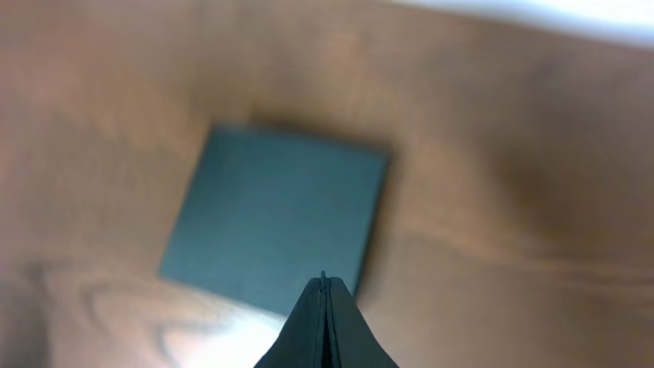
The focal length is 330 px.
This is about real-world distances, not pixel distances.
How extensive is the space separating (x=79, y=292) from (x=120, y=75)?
1.119 feet

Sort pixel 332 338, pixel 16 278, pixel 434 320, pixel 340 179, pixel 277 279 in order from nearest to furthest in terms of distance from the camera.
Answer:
pixel 332 338 < pixel 277 279 < pixel 340 179 < pixel 434 320 < pixel 16 278

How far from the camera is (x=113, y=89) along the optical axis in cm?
53.5

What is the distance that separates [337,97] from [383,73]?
0.076 m

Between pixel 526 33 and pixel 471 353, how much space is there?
437mm

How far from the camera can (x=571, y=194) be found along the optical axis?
15.74 inches

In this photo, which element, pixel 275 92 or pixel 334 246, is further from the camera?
pixel 275 92

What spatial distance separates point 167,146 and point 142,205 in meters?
0.093

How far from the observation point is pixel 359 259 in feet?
1.081

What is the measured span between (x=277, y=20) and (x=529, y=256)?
0.492 metres

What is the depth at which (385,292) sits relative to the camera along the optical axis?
15.50 inches

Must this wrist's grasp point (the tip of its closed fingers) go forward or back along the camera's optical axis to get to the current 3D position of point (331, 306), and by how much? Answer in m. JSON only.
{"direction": "back", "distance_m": 0.021}

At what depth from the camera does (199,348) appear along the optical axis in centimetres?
40.0

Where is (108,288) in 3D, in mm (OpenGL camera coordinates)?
(-286, -141, -436)

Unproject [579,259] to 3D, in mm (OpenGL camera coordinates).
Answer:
(295, -88, -378)

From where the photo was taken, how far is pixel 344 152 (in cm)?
36.3

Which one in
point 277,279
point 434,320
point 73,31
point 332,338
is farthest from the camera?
point 73,31

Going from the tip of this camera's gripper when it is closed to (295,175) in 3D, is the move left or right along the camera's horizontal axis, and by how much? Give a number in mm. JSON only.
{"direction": "left", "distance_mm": 30}

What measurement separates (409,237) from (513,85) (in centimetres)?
25.7

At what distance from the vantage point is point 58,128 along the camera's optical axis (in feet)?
1.726

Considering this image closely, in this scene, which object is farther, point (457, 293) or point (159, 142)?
point (159, 142)

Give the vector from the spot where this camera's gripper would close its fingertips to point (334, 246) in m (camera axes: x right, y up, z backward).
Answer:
(0.011, -0.030, -0.239)

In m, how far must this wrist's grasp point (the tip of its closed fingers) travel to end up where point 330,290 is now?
0.016

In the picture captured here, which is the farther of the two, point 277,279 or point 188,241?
point 188,241

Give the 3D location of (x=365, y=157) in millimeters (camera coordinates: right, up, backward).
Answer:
(44, 27, -358)

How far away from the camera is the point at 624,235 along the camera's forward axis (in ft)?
1.244

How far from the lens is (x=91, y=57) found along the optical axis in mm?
562
